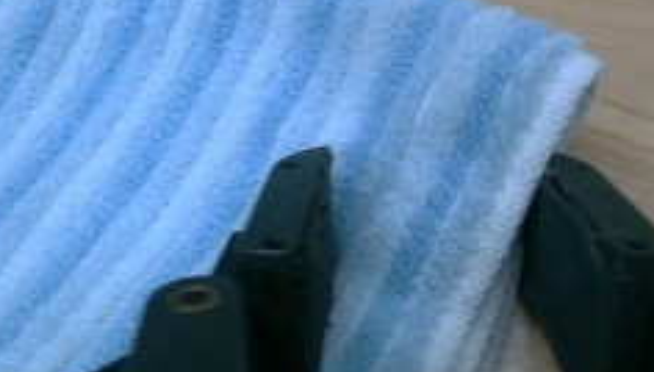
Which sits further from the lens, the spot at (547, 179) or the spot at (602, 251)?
The spot at (547, 179)

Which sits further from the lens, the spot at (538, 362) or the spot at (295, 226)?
The spot at (538, 362)

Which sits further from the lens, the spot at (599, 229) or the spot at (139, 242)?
The spot at (139, 242)

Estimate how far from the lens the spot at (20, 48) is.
0.124 m

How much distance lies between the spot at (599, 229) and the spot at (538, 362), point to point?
0.040 m

